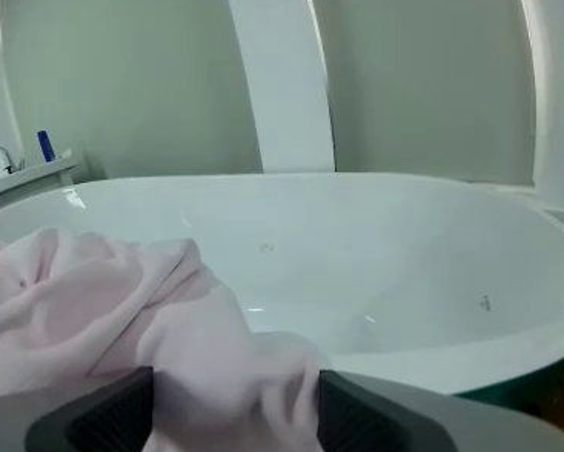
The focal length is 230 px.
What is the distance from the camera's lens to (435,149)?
75.2 centimetres

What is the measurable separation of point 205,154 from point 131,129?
1.235 feet

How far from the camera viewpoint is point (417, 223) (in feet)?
2.068

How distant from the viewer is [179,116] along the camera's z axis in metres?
0.820

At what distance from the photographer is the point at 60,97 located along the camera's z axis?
81.5 cm

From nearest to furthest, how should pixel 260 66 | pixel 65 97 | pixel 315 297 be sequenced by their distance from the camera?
pixel 260 66, pixel 315 297, pixel 65 97

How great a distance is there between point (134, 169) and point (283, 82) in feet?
2.490

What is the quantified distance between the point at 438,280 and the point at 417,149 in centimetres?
42.9

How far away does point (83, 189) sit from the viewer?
66.0 centimetres

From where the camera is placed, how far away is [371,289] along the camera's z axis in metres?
0.680

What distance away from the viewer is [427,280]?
0.635m

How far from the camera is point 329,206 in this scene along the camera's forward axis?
66.4cm

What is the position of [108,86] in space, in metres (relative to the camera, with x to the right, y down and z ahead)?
(-0.724, -0.652, 0.788)

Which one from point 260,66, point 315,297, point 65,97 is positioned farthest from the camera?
point 65,97

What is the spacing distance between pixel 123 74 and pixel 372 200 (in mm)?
1066

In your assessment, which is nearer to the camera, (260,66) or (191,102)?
(260,66)

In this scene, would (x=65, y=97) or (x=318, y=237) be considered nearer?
(x=318, y=237)

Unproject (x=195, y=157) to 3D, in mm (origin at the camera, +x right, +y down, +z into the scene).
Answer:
(-333, -281, 877)

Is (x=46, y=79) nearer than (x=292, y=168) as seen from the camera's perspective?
No

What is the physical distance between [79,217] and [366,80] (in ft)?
3.537

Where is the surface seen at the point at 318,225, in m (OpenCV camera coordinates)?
(0.106, -0.003, 0.680)

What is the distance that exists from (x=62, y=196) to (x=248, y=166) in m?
0.695

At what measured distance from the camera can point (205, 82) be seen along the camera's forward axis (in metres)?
0.763
